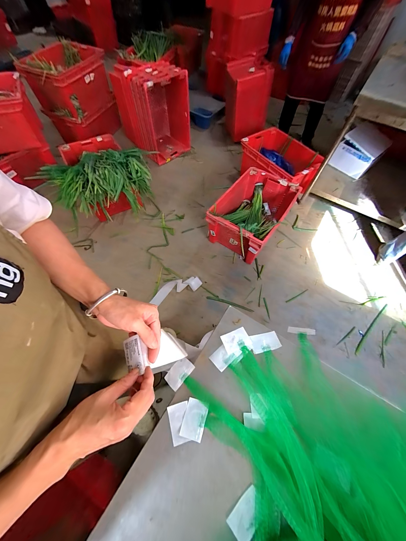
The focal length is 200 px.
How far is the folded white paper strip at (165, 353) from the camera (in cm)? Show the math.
Edge pixels: (126, 363), (185, 351)
Physical span: about 10.7 cm
Span in pixels = sqrt((185 - 126)^2 + (363 - 351)^2) = 60 px
Distance from the camera = focal length * physical span / span in pixels = 200 * 10.7 / 60 = 35.7 cm
